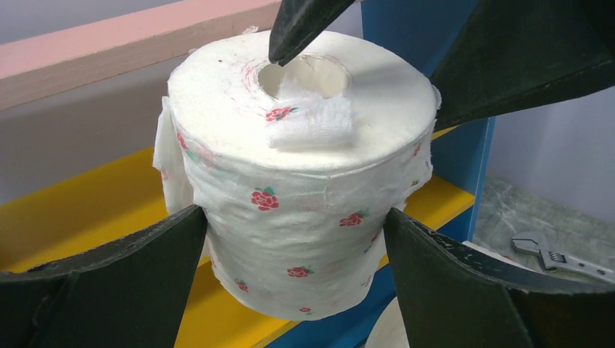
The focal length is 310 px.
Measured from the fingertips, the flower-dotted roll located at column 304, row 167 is 0.06 m away.
